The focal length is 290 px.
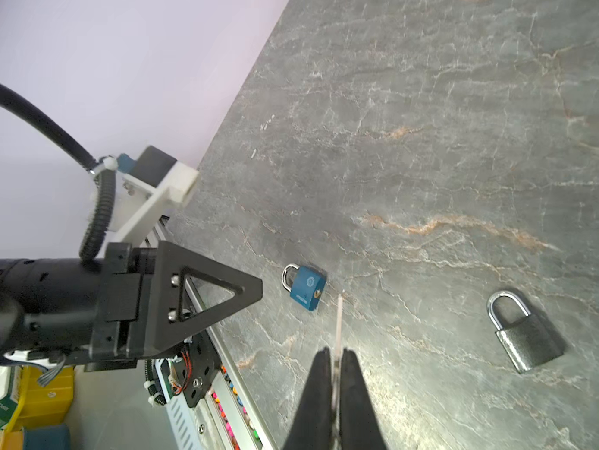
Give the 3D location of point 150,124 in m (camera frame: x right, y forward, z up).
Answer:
(-0.289, 0.600, 0.188)

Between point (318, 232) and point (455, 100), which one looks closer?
point (455, 100)

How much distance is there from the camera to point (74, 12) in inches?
19.13

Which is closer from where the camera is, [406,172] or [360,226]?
[406,172]

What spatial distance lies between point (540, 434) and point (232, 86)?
0.688 m

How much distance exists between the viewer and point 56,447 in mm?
594

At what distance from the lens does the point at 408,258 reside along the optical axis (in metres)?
0.279

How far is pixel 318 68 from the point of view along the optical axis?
0.456 m

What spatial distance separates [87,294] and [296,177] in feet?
0.888

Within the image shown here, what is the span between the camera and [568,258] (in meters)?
0.196

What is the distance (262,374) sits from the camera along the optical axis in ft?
1.211

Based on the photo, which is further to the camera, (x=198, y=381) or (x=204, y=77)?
(x=204, y=77)

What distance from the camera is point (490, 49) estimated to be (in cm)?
27.1

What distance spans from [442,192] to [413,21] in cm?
23.3

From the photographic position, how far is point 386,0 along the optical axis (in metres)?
0.394

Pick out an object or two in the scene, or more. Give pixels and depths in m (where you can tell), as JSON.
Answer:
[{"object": "thin silver key", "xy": [339, 321]}, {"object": "grey padlock", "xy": [528, 338], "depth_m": 0.193}]

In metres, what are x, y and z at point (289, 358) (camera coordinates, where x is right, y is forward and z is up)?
(-0.009, 0.348, -0.142)

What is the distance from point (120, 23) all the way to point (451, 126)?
0.571 m
